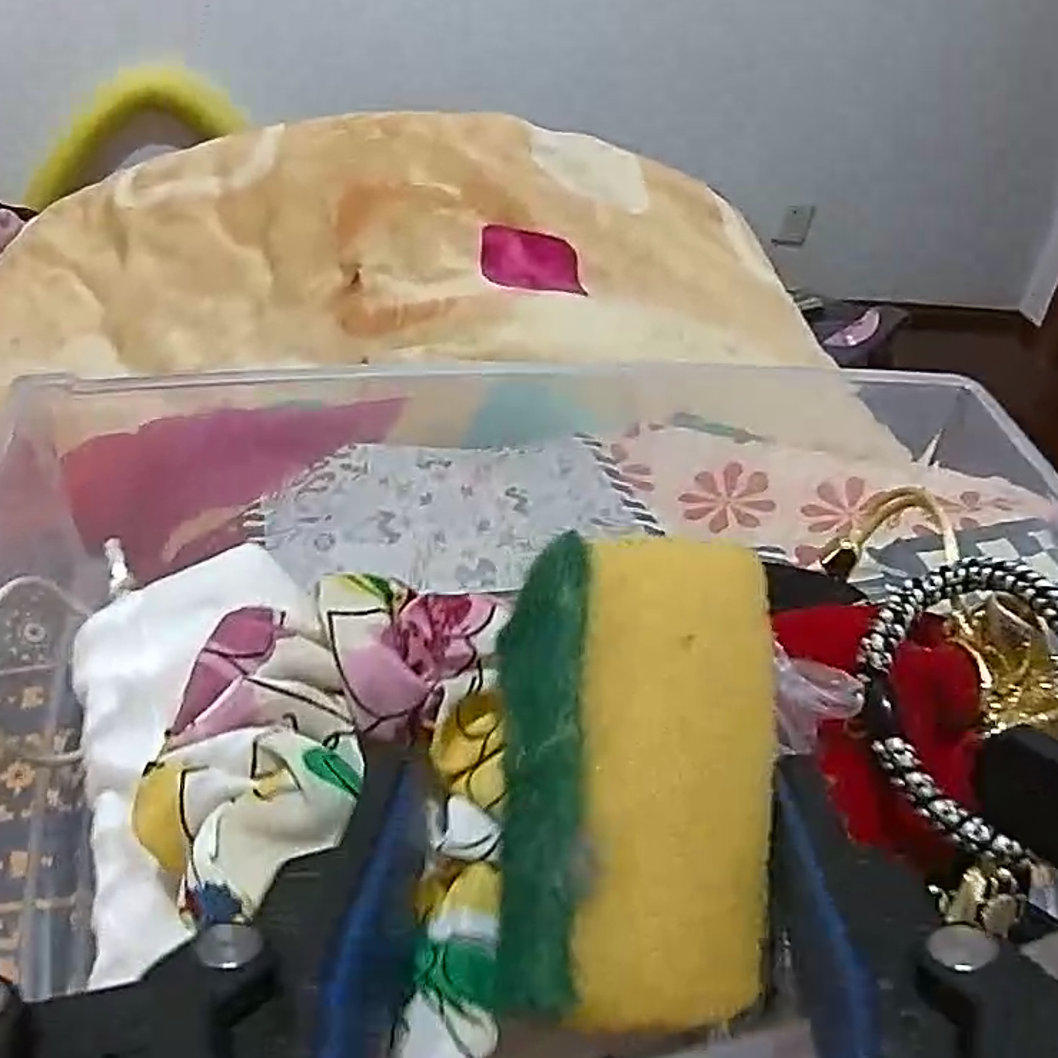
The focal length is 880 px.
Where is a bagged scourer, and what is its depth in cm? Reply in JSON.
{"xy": [632, 644], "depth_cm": 10.7}
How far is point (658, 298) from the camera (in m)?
0.69
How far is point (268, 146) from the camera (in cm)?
64.2
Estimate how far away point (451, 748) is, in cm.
12.7
